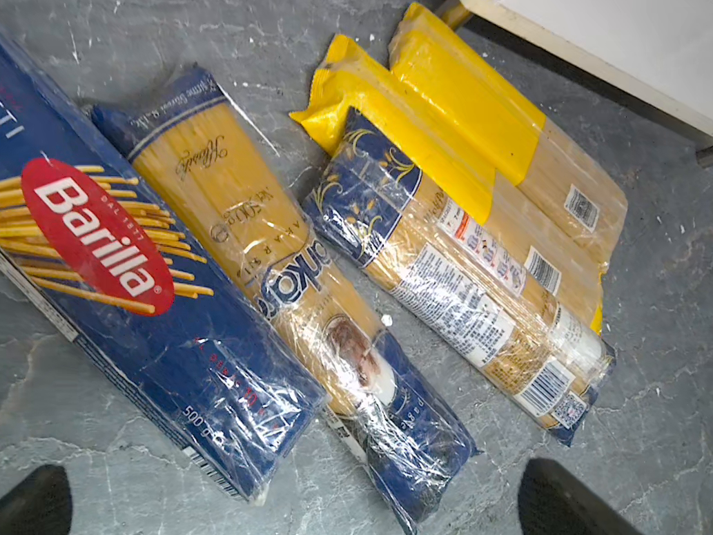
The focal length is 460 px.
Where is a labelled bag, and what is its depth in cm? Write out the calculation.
Position in the image: (186, 142)
Edges: (154, 100), (445, 488)
Size in pixels = sqrt((445 - 154)^2 + (488 - 100)^2) = 485 px
True size ≈ 25.6 cm
Depth = focal length * true size / size in pixels = 460 * 25.6 / 485 = 24.3 cm
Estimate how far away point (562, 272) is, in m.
0.372
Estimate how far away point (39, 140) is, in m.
0.205
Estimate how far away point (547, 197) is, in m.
0.392
